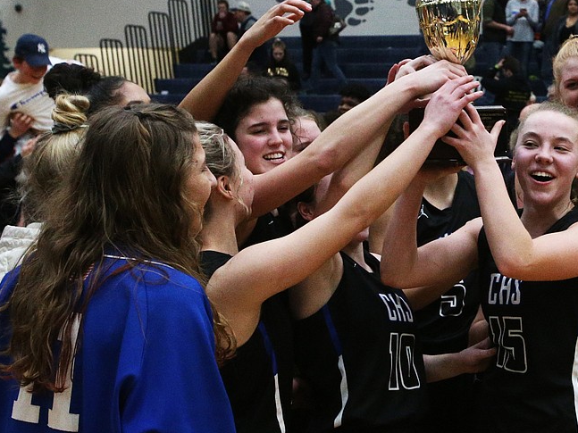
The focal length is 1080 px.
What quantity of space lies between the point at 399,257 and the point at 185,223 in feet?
2.81

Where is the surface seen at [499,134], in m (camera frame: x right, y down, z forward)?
(0.57, -0.22, 2.90)

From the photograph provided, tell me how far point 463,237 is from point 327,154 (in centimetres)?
46

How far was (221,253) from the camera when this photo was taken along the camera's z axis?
237cm

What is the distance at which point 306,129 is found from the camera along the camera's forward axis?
3.42 metres

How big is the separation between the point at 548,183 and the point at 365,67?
14515mm

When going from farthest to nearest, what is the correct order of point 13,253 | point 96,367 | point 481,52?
point 481,52 → point 13,253 → point 96,367

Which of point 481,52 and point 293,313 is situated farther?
point 481,52

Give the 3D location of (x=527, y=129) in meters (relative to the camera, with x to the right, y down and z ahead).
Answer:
(0.58, -0.21, 2.62)

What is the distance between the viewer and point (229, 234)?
241 centimetres

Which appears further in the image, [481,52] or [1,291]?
[481,52]

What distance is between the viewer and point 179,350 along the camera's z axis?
179cm

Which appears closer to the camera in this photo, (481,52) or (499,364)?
(499,364)

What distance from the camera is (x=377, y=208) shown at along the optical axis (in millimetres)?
2254

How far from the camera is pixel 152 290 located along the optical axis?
1809 millimetres

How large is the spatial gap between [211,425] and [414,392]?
37.4 inches

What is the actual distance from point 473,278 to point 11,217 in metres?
3.20

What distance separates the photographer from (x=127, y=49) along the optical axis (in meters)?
19.5

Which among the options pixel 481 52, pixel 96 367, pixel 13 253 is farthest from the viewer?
pixel 481 52

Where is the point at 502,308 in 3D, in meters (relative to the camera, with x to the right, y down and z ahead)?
(0.52, 0.23, 2.63)

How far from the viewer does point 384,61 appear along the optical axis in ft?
56.0

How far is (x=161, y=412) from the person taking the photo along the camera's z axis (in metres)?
1.76

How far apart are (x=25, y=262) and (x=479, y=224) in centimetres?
128
